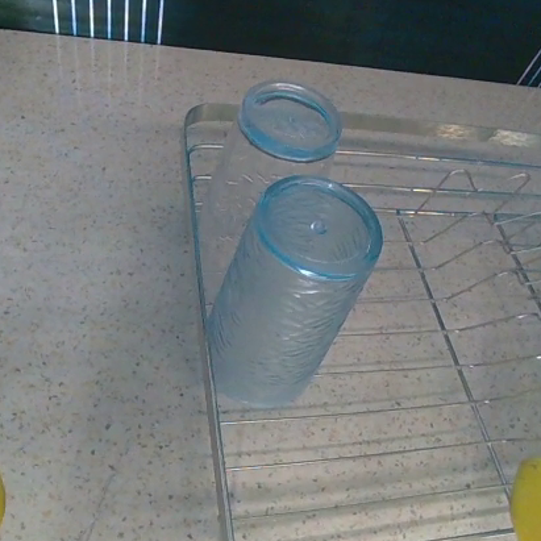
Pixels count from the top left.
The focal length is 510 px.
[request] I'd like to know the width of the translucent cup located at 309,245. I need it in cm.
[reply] 6.6
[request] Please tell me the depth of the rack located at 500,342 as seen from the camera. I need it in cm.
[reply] 44.8
